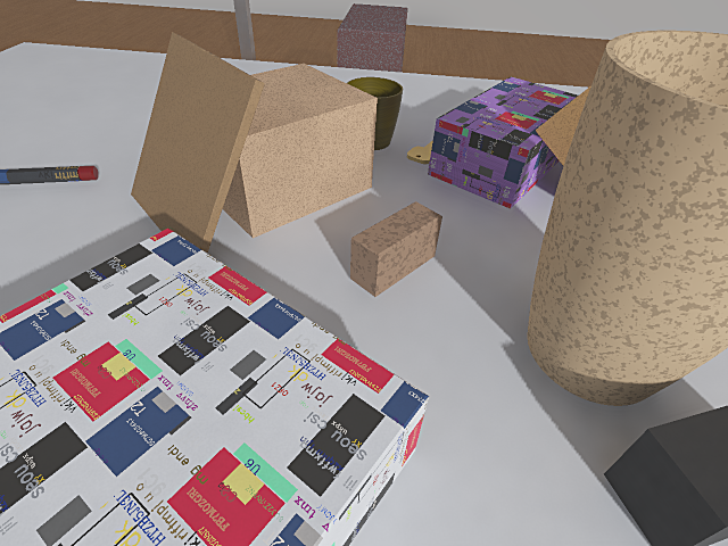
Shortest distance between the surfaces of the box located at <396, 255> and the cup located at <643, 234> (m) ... 0.062
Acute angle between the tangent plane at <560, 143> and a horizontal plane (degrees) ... 90
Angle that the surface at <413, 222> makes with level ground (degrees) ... 0
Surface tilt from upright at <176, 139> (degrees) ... 30
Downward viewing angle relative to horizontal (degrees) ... 43
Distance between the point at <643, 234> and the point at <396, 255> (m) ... 0.123
